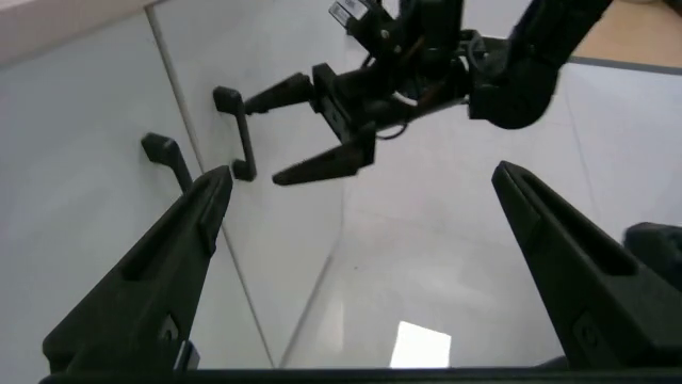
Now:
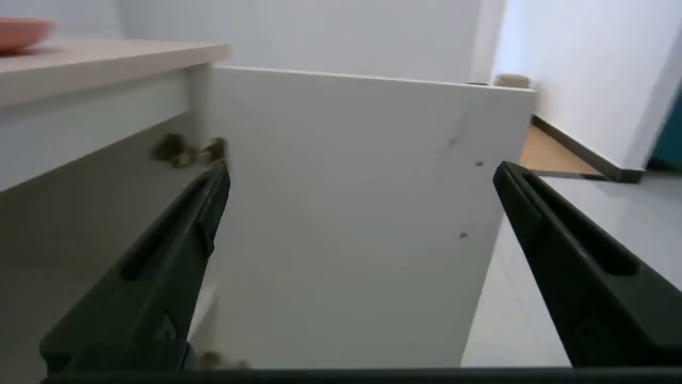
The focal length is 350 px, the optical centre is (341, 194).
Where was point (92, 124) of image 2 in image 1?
out of view
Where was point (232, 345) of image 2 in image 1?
[332, 180]
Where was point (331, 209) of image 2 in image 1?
hidden
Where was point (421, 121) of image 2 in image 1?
out of view
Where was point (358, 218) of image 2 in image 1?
hidden
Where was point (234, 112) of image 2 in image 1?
out of view
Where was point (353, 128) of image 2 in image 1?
out of view
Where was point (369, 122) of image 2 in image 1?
out of view
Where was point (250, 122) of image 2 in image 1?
out of view
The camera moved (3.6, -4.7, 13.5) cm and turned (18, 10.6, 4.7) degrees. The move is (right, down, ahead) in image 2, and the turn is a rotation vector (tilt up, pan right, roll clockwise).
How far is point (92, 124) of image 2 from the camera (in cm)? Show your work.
Same point in image 1: out of view, so can't triangulate
Depth ≈ 29.5 cm
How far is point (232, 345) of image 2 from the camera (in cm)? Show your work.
Same point in image 1: (332, 180)
Lens distortion: small
With the camera's turn undone = (332, 180) rotated by (-18, -10.6, -4.7) degrees = (268, 297)
Shift in y = 297 - 345 = -48 px
Pixels from centre = 297 - 194 = 103 px
Depth = (focal length · move down - pixels from centre · move ahead) / shift = (350 · (-4.7) - 103 · 13.5) / (-48) = (-1645 - 1390.5) / (-48) = -3035.5 / (-48) = 63.2 cm
